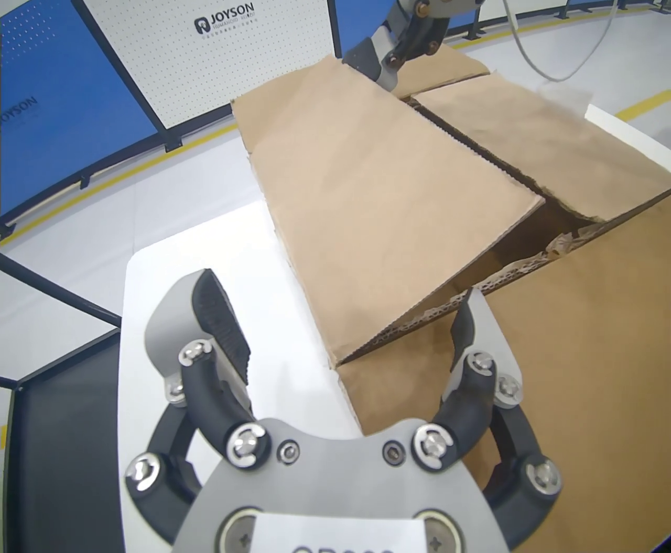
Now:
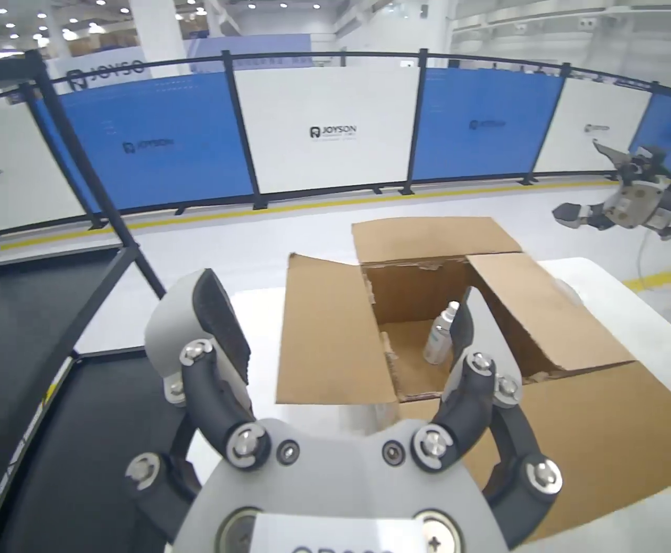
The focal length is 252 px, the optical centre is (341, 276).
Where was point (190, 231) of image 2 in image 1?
[105, 203]
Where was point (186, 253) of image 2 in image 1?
[111, 229]
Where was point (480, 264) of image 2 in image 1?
[433, 101]
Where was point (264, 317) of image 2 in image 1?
[179, 275]
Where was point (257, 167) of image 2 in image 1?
[149, 98]
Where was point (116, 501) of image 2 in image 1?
[112, 517]
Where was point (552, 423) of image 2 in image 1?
[606, 321]
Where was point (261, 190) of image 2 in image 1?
[166, 125]
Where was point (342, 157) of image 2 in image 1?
[248, 50]
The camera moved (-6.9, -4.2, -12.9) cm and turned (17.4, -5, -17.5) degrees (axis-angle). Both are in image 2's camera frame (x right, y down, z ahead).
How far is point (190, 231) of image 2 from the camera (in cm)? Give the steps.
In image 1: (105, 203)
Lens distortion: too large to triangulate
Depth by eye ~ 201.7 cm
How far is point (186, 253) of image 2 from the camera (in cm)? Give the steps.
In image 1: (111, 229)
Lens distortion: too large to triangulate
Depth by eye ~ 177.7 cm
